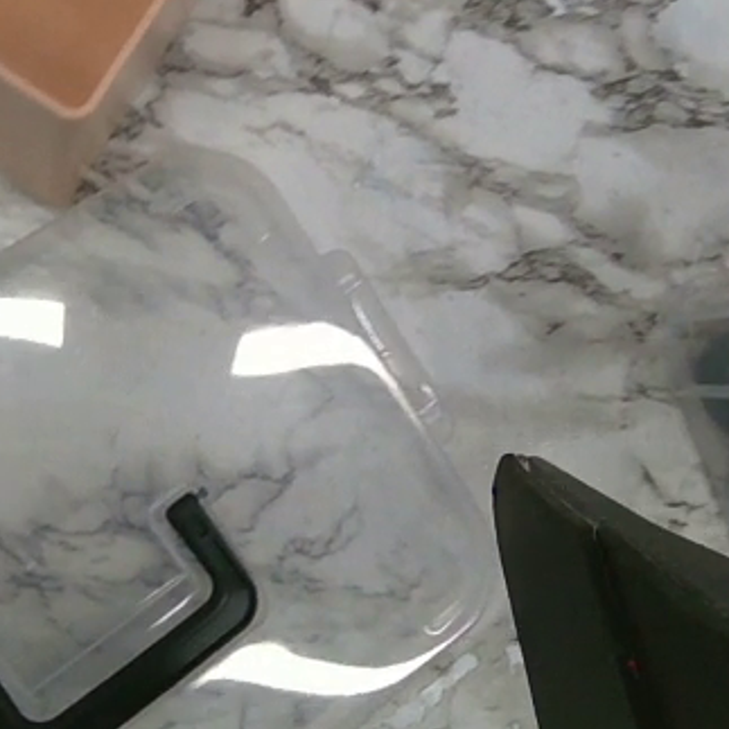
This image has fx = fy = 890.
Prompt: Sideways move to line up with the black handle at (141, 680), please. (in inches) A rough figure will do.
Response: Best guess: 1 inch left.

